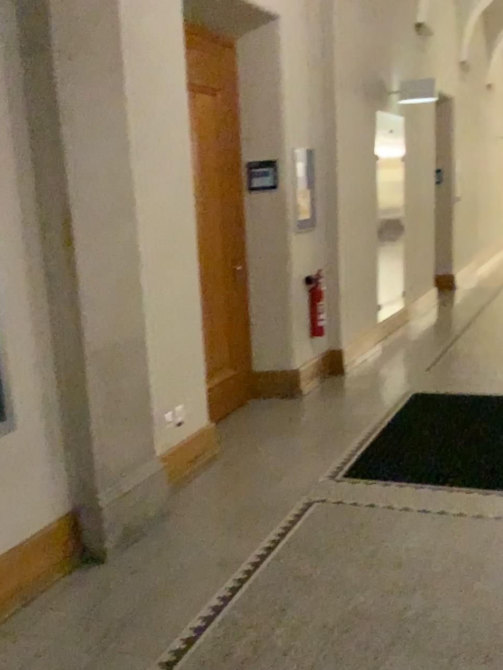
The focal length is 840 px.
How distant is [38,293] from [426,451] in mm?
2603

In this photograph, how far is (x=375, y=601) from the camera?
10.0 ft

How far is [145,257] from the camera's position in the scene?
4.16 meters

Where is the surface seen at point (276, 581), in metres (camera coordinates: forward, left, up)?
(3.25, -0.10, -0.97)

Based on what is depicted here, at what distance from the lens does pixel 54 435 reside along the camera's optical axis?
11.2 ft

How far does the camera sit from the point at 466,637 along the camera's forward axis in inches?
110

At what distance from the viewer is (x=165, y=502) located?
4.19 meters

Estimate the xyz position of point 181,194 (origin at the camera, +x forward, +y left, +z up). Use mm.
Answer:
(4417, 370, 735)

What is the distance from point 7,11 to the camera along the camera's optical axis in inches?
123

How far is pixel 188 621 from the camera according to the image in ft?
9.60

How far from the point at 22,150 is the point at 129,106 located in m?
0.90

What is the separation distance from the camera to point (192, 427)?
15.1 feet

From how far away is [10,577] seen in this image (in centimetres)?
309

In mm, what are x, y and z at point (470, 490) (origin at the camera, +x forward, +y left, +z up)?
(4224, -1094, -784)
